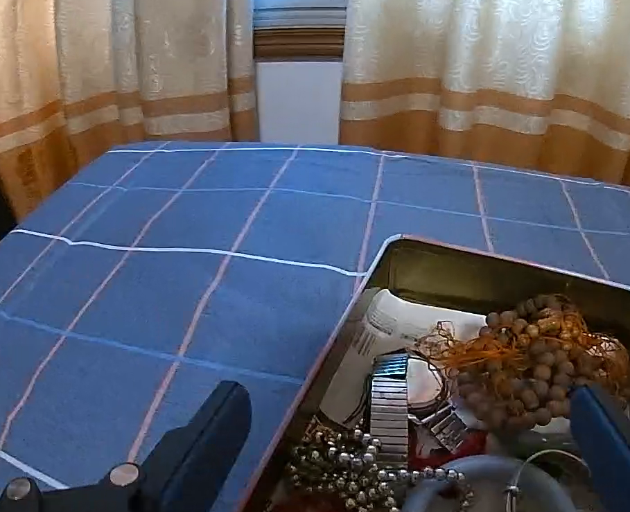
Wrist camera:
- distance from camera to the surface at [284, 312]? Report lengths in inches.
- about 9.7 inches
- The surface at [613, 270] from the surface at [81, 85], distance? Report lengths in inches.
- about 37.4 inches
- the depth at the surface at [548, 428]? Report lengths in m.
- about 0.146 meters
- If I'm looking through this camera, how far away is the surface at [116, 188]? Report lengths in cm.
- about 39.7 centimeters
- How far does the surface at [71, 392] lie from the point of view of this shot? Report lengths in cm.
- about 20.0 centimeters
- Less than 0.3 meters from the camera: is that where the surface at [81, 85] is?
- no
